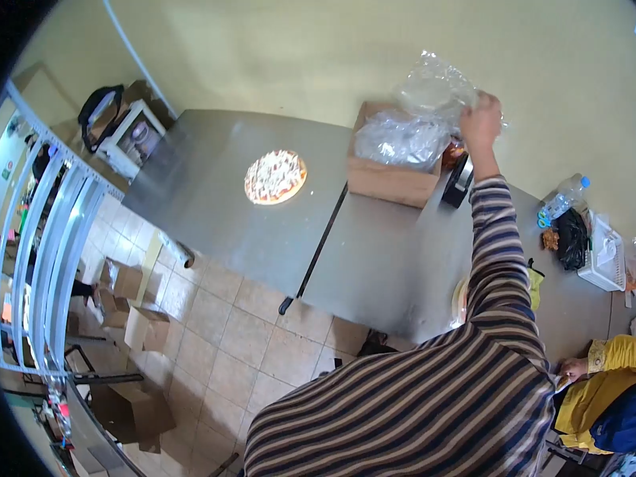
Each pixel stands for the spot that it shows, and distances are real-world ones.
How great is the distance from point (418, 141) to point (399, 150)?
0.05 metres

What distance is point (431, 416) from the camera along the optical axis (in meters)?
0.16

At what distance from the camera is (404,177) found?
54.0 centimetres

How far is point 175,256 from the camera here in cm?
145.6

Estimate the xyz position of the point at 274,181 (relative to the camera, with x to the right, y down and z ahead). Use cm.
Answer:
(-13.3, -17.2, 71.8)

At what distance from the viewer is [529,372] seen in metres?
0.12

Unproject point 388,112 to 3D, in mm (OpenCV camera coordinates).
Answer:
(189, -358, 601)

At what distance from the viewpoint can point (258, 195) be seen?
70.9 centimetres

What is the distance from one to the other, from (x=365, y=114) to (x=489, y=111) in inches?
14.79

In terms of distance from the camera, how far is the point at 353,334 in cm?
121.6

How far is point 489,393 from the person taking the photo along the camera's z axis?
0.13 metres

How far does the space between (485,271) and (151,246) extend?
2.02 meters

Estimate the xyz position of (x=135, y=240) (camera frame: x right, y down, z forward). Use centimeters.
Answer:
(-153.7, 1.1, 161.6)

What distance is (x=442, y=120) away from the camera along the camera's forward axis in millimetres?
541

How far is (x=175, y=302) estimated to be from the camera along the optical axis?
4.650ft

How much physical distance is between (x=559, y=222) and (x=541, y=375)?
2.724ft
